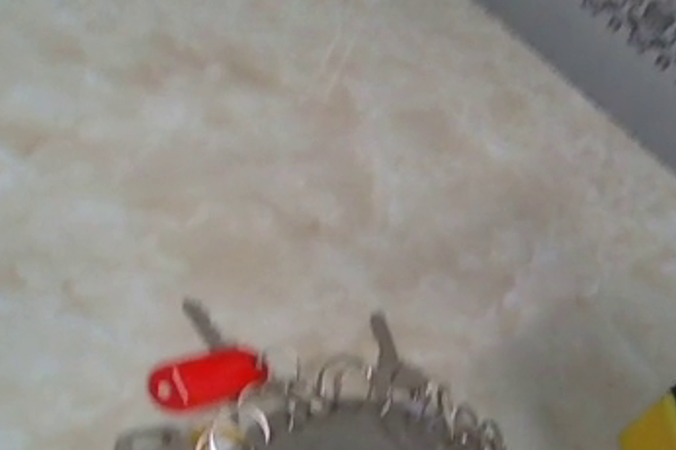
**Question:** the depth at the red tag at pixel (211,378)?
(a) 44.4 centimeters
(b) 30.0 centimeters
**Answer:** b

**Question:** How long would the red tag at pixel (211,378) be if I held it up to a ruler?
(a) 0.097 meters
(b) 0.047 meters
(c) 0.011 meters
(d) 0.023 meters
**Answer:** b

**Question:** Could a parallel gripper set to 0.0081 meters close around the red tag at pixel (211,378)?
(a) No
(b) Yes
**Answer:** a

